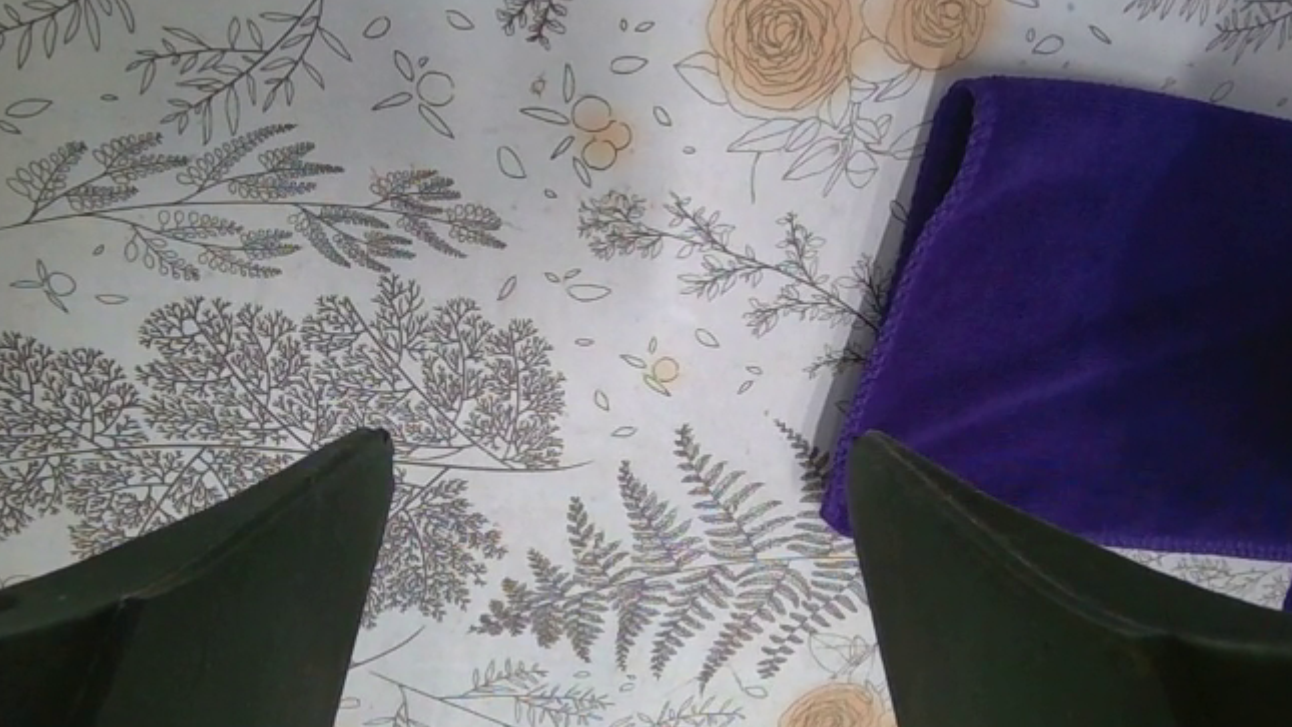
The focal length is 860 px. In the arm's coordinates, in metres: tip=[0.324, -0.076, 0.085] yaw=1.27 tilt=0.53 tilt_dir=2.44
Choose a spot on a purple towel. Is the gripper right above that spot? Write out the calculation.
Purple towel: pixel (1174, 355)
Spot straight below the gripper: (554, 291)
Gap right in the picture ≈ 0.190 m
Gap up in the picture ≈ -0.033 m
Picture right, in the arm's axes = (cos(yaw), sin(yaw)) = (cos(1.27), sin(1.27)) = (0.296, 0.955)
Picture up, in the arm's axes = (-sin(yaw), cos(yaw)) = (-0.955, 0.296)
Move = gap right × picture right + gap up × picture up = 0.190 × (0.296, 0.955) + (-0.033) × (-0.955, 0.296) = (0.088, 0.172) m
New position = tip + move = (0.324, -0.076) + (0.088, 0.172) = (0.412, 0.096) m
Distance to move = √(0.088² + 0.172²) = 0.193 m
Lined up (within 0.02 m)? 0.193 ≥ 0.02, so no
